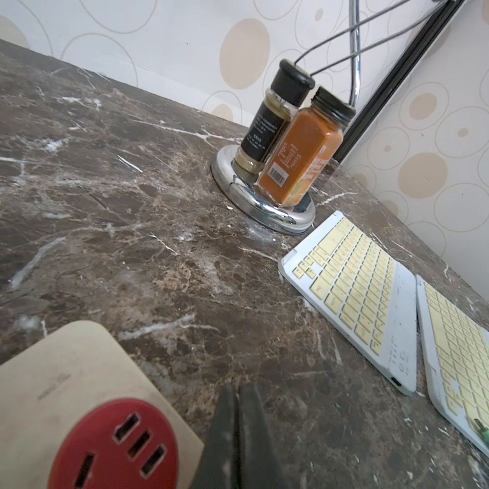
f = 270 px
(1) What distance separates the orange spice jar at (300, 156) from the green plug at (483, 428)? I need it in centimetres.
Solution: Approx. 27 cm
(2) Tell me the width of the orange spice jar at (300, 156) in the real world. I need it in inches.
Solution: Approx. 2 in
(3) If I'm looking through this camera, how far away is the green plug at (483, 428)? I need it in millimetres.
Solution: Approx. 233 mm
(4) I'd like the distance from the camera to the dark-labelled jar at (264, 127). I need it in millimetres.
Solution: Approx. 291 mm
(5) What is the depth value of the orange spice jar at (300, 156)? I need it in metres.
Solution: Approx. 0.27 m
